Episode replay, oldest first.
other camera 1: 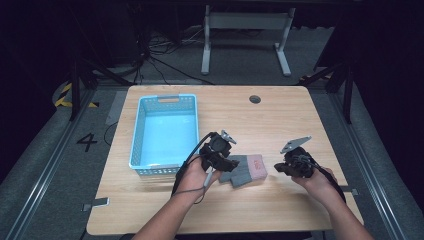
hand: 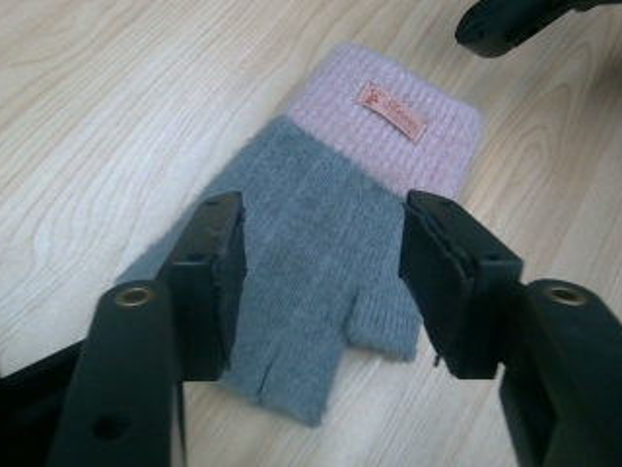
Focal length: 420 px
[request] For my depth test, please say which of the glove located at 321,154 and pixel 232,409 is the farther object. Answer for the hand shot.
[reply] The glove located at 321,154, I'd say.
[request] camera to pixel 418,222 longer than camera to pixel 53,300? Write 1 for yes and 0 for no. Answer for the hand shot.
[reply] 0
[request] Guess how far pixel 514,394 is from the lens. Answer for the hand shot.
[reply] 7.3 centimetres or so.
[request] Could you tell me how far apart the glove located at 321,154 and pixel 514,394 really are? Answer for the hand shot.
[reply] About 14.2 centimetres, straight-line.
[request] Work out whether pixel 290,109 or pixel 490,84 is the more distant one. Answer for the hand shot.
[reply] I think pixel 490,84.
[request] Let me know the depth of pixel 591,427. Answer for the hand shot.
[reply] 5.1 centimetres.
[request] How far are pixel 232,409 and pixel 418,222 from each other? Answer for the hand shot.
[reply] 11.6 centimetres
